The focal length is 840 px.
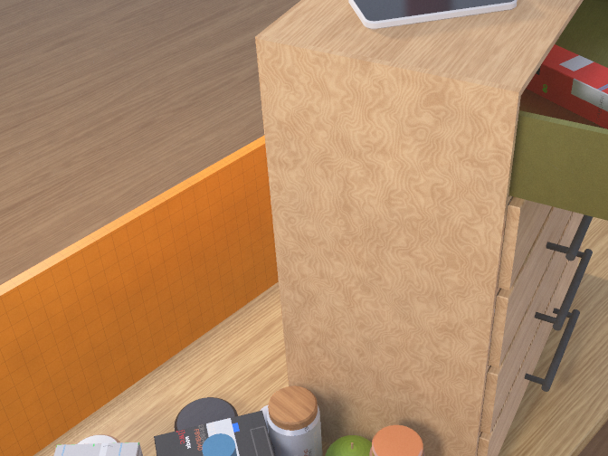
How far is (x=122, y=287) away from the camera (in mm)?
1351

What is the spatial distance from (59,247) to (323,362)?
5.923 feet

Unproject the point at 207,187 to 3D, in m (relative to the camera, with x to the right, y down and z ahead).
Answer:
(-0.159, -0.067, 1.399)

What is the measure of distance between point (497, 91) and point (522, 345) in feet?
1.38

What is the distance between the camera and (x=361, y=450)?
1.03 metres

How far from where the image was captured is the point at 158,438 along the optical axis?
1.03m

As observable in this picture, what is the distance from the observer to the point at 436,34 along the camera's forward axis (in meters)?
0.78

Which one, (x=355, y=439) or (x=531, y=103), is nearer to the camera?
(x=531, y=103)

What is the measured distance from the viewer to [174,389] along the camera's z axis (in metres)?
1.21

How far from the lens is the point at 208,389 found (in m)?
1.21

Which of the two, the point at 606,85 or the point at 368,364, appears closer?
the point at 606,85

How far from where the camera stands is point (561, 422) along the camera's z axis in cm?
112.9

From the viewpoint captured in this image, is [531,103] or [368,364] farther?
[368,364]

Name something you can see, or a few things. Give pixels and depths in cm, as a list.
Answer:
- box [607,97]: 82.2 cm
- jar [294,422]: 101.4 cm

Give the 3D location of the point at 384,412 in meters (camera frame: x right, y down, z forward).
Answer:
(0.098, 0.224, 1.025)

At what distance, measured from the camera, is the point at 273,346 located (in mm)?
1267

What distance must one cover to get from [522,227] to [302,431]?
394 mm

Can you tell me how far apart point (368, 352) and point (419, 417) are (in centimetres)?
10.5
